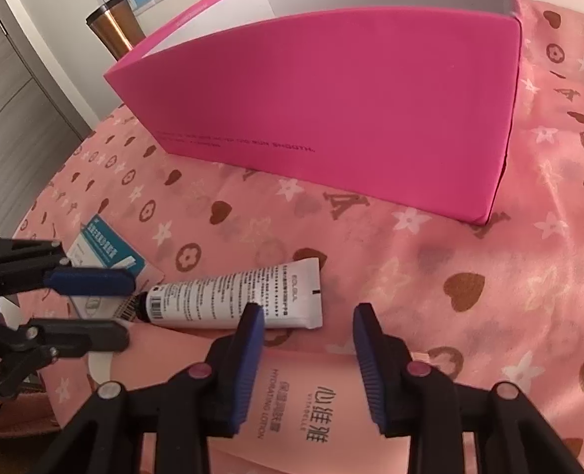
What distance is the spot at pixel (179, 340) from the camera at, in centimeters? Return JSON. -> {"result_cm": 12.7}
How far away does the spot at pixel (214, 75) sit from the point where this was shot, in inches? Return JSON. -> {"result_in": 5.5}
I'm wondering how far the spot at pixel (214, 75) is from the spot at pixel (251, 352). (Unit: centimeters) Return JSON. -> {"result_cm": 13.2}
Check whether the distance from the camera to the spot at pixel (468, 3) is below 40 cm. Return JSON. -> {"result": true}
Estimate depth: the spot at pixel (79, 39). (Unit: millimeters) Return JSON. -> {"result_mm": 692}
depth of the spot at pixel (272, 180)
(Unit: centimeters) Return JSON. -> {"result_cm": 20.1}
